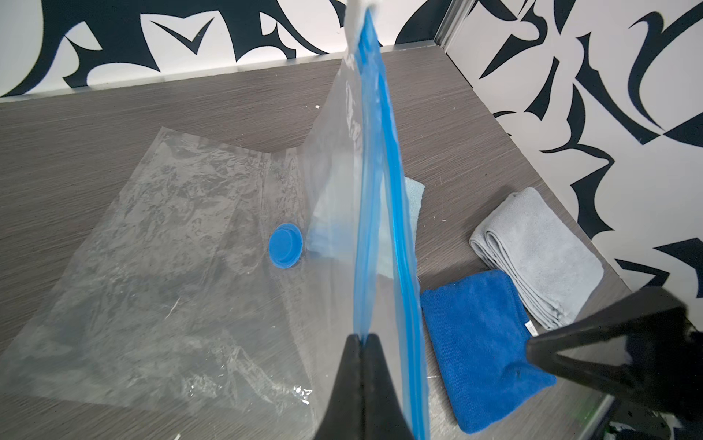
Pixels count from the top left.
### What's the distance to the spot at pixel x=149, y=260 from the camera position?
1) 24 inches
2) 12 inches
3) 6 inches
2

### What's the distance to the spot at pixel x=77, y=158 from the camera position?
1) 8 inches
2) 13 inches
2

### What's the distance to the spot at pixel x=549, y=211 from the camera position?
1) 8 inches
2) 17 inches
2

